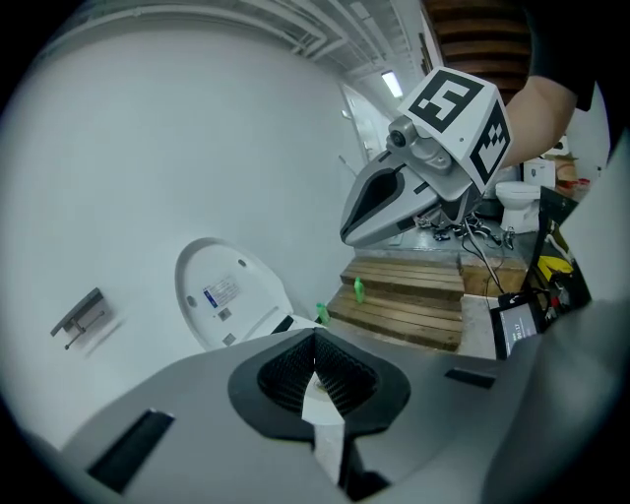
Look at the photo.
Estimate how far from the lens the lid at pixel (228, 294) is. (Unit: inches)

22.6 inches

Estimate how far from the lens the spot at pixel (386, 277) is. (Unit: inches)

46.7 inches

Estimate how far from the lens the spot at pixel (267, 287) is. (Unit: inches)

27.4 inches

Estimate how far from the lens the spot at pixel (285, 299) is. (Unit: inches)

28.4 inches

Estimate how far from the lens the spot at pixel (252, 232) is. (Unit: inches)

29.8 inches

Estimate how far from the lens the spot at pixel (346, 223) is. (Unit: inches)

6.5 inches

